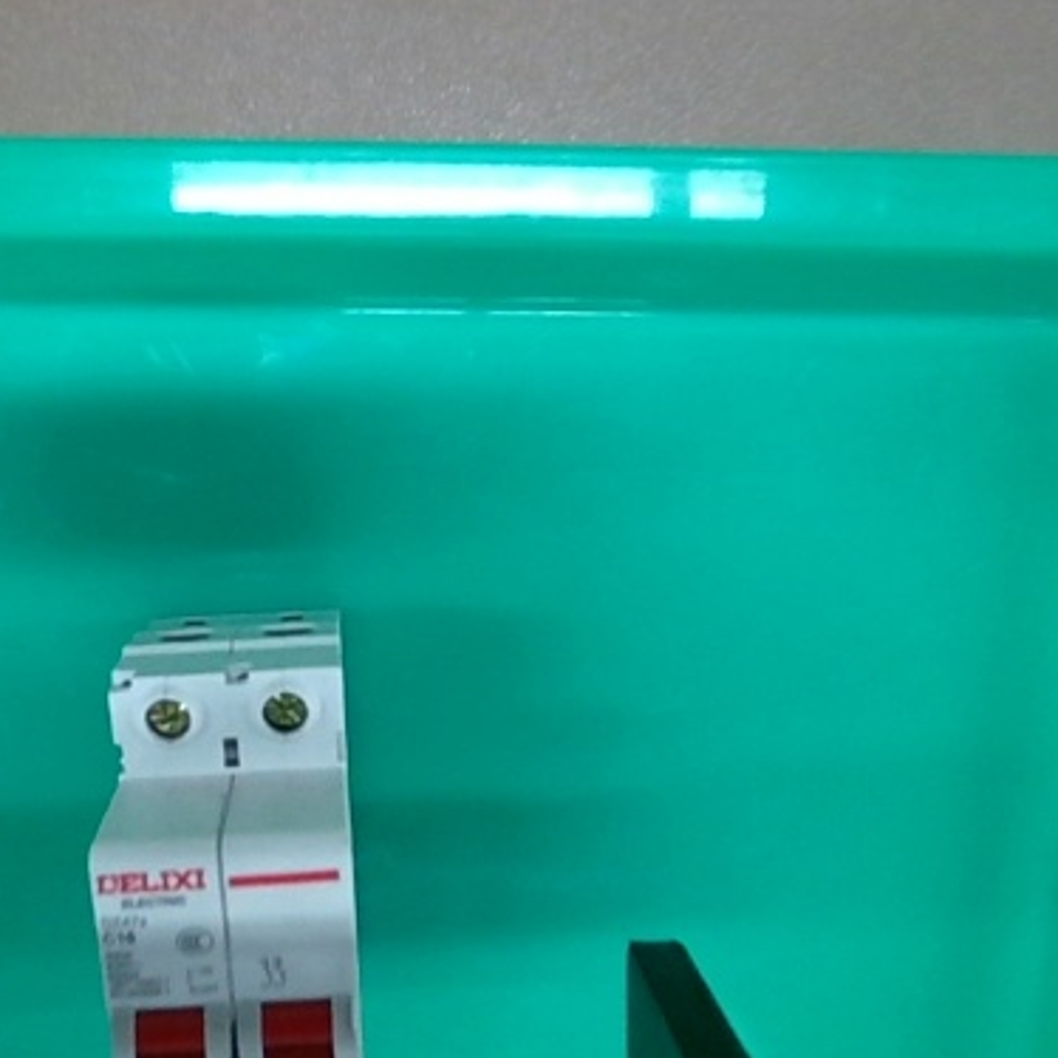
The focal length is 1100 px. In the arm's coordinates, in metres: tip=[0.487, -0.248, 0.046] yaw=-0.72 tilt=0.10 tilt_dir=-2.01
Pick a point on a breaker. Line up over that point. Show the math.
Breaker: at (233, 878)
Where the gripper would land: (304, 965)
Gap right in the image ≈ -0.009 m
Gap up in the image ≈ 0.019 m
Image right, in the arm's axes = (cos(yaw), sin(yaw)) = (cos(-0.72), sin(-0.72)) = (0.752, -0.659)
Image up, in the arm's axes = (-sin(yaw), cos(yaw)) = (0.659, 0.752)
Move = gap right × image right + gap up × image up = -0.009 × (0.752, -0.659) + 0.019 × (0.659, 0.752) = (0.006, 0.020) m
Target = tip + move = (0.487, -0.248) + (0.006, 0.020) = (0.493, -0.228) m
Distance to move = √(0.006² + 0.020²) = 0.021 m
Lined up already (within 0.02 m)? 0.021 ≥ 0.02, so no
